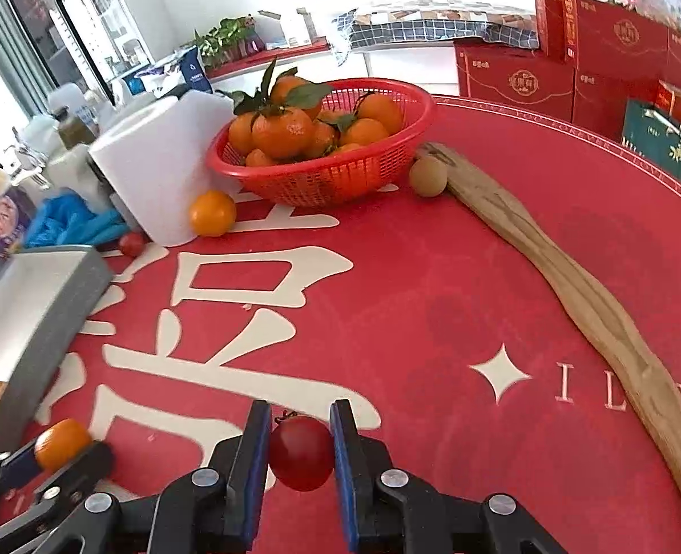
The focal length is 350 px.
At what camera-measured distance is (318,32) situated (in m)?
1.374

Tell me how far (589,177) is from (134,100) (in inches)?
16.82

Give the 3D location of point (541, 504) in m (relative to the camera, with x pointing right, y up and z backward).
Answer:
(0.080, -0.081, -0.097)

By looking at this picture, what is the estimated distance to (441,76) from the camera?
3.947 ft

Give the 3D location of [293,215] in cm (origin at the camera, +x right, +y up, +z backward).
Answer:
(-3.2, 4.3, -24.1)

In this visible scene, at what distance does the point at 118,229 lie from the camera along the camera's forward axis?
270 mm

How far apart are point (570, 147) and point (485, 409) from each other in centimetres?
25.4

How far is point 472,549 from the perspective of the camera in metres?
0.060

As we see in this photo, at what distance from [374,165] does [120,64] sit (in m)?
2.224

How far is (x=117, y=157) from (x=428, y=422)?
0.789ft

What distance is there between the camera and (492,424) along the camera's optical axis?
0.406 ft

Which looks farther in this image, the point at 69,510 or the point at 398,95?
the point at 398,95

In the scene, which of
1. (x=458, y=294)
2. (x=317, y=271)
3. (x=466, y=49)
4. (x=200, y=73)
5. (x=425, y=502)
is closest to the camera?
(x=425, y=502)

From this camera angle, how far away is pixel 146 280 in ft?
0.759

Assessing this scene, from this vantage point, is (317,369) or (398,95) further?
(398,95)

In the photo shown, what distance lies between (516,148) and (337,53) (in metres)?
1.301

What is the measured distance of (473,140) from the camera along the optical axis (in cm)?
27.0

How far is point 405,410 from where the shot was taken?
136 mm

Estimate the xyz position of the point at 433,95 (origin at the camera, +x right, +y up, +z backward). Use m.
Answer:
(0.109, 0.208, -0.354)

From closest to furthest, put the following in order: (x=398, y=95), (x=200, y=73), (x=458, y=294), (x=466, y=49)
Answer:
(x=458, y=294)
(x=398, y=95)
(x=466, y=49)
(x=200, y=73)

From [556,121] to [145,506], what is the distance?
408mm

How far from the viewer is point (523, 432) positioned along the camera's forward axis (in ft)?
0.387

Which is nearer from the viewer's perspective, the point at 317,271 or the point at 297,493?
the point at 297,493
